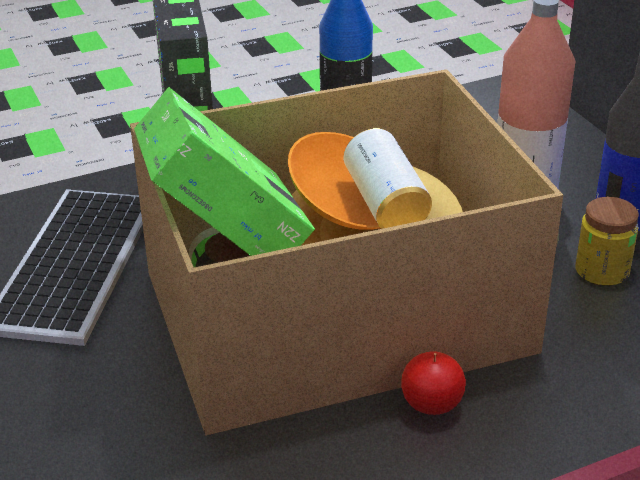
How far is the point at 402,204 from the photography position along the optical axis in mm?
1239

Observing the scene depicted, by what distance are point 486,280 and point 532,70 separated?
0.995 ft

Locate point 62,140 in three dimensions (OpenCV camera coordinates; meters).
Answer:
(-0.677, -0.262, 2.962)

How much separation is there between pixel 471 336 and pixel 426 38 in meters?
2.30

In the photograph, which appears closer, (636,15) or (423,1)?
(636,15)

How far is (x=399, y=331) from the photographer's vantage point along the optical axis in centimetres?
121.1

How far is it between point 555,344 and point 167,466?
472 millimetres

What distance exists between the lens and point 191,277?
108.0 cm

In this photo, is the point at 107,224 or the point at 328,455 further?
the point at 107,224

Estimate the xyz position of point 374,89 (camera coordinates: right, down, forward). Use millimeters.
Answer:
(67, -185, 1382)

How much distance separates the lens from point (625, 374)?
1275 millimetres

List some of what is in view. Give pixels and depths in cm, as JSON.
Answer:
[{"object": "box", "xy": [218, 178], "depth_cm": 111.9}, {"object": "jar", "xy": [607, 241], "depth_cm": 135.9}]

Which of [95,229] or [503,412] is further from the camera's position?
[95,229]

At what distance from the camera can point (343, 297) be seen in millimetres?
1158

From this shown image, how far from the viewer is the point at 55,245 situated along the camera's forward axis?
1459mm

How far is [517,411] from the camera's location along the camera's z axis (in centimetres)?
122.9

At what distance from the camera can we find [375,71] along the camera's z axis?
325.6 centimetres

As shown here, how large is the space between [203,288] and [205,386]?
0.13m
